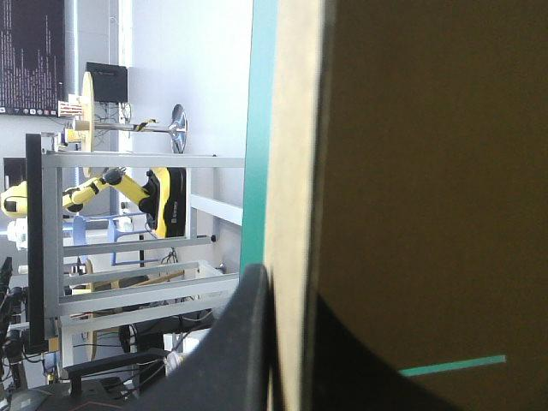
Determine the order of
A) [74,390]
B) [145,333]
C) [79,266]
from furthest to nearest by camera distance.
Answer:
[79,266] > [145,333] > [74,390]

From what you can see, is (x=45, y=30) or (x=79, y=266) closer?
(x=79, y=266)

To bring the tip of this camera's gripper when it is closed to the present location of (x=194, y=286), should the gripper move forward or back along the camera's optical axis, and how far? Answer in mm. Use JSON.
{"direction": "forward", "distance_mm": 1868}

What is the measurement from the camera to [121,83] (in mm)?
4629

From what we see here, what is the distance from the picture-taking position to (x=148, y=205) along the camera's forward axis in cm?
331.7

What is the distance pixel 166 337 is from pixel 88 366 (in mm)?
338

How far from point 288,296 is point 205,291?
2.014 metres

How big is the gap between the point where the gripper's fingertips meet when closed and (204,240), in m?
2.828

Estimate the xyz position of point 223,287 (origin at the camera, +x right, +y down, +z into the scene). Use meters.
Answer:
(-0.233, 0.504, 2.071)

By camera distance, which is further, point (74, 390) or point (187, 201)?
point (187, 201)

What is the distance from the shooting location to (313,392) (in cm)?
6.2

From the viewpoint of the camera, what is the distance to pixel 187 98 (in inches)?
129.44

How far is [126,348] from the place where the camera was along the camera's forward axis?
1818mm

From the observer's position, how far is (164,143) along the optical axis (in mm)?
3680

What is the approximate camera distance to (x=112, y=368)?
1395 mm

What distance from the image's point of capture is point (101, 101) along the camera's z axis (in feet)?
14.857

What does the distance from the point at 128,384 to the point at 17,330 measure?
1.884ft

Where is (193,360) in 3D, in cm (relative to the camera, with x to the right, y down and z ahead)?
(-1.3, 3.0, 7.3)

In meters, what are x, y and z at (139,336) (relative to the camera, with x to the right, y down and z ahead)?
(-0.560, 0.647, 1.816)

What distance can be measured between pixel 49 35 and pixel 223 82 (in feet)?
8.895

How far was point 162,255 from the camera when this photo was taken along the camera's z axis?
338.5cm

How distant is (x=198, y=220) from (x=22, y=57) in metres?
2.751

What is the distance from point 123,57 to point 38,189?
3.737m

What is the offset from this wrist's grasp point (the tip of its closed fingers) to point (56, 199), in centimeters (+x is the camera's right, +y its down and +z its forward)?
(-77.3, 2.4, 141.5)

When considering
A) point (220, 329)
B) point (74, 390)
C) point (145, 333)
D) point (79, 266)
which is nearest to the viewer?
point (220, 329)

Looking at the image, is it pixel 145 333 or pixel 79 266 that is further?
pixel 79 266

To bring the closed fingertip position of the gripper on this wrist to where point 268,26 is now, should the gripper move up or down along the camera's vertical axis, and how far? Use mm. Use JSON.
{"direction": "up", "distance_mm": 228}
